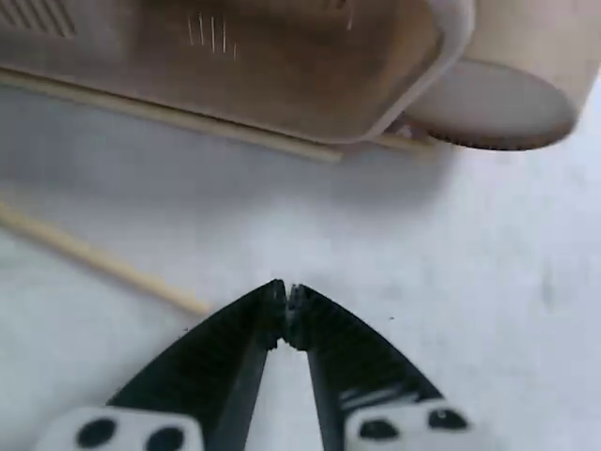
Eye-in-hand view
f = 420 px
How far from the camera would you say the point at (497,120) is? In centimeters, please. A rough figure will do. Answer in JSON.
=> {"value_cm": 12}
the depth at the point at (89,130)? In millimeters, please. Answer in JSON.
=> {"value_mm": 132}
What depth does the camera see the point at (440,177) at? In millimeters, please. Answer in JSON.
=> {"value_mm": 150}
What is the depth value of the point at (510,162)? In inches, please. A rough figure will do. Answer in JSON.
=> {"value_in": 6}
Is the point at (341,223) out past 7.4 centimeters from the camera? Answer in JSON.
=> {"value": true}
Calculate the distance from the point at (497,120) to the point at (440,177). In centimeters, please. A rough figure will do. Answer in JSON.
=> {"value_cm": 3}
